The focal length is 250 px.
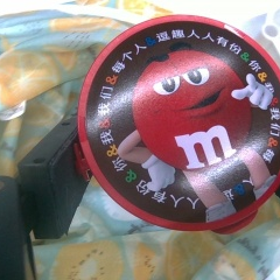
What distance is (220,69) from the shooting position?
0.070 metres

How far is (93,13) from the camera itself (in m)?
0.194

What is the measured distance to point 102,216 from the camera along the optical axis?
0.659 ft

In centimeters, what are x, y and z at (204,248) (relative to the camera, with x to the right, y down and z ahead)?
(4.9, 8.2, 18.8)

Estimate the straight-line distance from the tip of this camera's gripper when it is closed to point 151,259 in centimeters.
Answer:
11.2

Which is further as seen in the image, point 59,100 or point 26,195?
point 59,100

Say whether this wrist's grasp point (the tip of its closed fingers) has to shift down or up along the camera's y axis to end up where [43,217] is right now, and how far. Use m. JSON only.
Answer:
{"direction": "down", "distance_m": 0.019}

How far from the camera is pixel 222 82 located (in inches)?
2.73

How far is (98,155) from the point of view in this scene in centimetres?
6.6

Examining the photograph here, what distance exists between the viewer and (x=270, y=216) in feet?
0.547

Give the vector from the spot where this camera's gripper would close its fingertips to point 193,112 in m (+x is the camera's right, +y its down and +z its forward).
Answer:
(-0.004, -0.009, -0.043)

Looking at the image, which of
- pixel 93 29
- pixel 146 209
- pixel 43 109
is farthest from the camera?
pixel 43 109

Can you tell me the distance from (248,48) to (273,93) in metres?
0.015

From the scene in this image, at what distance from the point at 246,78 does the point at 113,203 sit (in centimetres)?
16.0

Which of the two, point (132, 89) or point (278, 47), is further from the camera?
point (278, 47)

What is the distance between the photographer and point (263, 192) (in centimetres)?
6.5

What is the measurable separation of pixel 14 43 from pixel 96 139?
0.147 metres

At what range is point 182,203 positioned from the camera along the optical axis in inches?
2.52

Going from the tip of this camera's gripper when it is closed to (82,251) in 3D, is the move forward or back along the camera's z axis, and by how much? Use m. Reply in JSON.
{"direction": "forward", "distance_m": 0.056}

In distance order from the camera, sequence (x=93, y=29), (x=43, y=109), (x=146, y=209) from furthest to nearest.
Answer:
(x=43, y=109), (x=93, y=29), (x=146, y=209)

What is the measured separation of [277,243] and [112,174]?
0.134m

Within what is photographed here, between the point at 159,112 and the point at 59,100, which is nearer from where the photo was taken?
the point at 159,112

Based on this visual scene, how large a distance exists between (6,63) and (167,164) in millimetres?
152

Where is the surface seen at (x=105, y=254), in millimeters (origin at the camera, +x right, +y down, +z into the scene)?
(-23, 77, 171)

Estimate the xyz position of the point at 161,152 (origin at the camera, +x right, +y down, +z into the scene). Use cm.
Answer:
(0.6, 0.3, 6.6)

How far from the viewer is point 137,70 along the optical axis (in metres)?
0.070
